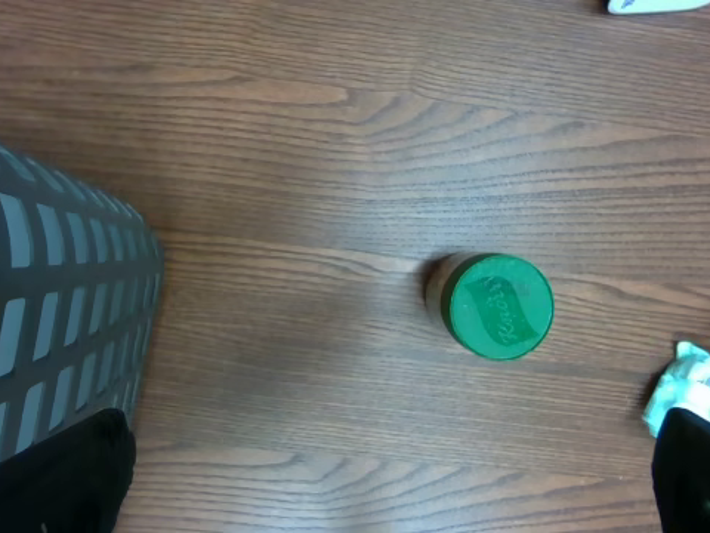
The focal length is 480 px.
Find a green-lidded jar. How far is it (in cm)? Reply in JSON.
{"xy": [488, 290], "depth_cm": 29.3}
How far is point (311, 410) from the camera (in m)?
0.37
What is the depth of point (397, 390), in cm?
37.7
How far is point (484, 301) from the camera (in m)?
0.29
